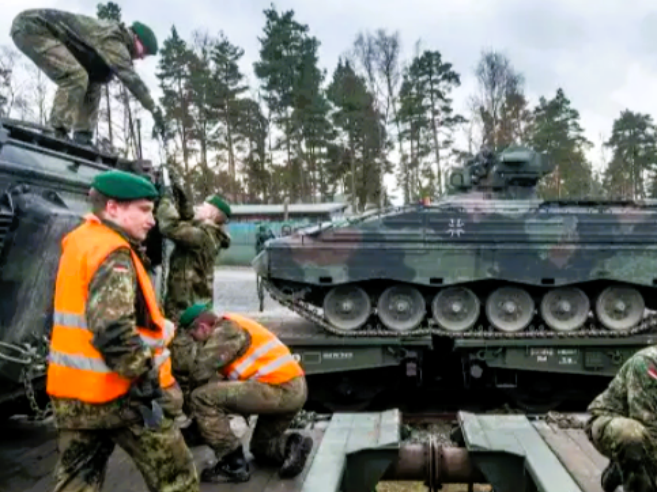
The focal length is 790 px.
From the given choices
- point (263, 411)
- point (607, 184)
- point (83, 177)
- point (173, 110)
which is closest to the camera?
point (263, 411)

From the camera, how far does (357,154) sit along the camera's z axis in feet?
128

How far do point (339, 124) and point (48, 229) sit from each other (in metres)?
34.3

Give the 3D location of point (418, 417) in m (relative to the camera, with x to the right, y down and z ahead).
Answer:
(0.94, 1.79, 8.04)

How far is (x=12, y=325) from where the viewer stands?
15.4ft

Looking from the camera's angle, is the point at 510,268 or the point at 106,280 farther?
the point at 510,268

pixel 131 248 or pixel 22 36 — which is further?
pixel 22 36

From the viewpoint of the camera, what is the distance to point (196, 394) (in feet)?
15.0

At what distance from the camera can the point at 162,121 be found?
283 inches

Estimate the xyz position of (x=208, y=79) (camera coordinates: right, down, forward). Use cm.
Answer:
(-557, -787, 3885)

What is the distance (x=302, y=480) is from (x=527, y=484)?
133 cm

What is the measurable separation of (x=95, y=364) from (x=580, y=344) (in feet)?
22.1

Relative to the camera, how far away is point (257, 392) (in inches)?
178

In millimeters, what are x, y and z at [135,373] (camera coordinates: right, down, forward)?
(-672, 451, 2834)

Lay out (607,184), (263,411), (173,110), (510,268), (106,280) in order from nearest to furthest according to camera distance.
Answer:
(106,280), (263,411), (510,268), (173,110), (607,184)

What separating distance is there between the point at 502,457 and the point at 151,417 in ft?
8.01

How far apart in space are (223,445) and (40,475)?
117cm

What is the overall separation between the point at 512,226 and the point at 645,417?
5936 millimetres

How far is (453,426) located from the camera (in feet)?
23.7

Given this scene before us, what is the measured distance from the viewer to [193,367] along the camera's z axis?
464 centimetres

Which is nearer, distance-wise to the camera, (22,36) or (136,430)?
(136,430)

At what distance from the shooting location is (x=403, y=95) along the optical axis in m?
41.0

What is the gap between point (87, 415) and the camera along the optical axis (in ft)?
9.64
